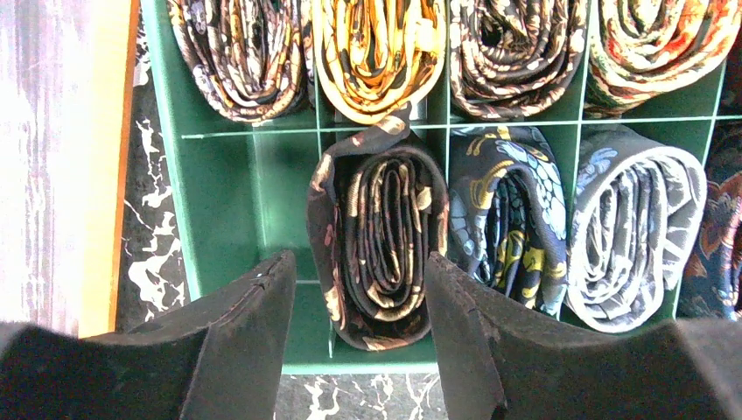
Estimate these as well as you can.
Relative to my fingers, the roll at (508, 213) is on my right.
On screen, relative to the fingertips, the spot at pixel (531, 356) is lower.
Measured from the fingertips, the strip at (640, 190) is 0.138 metres away.
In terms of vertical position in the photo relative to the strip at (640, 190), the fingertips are further down.
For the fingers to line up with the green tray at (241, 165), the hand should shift 0.072 metres left.
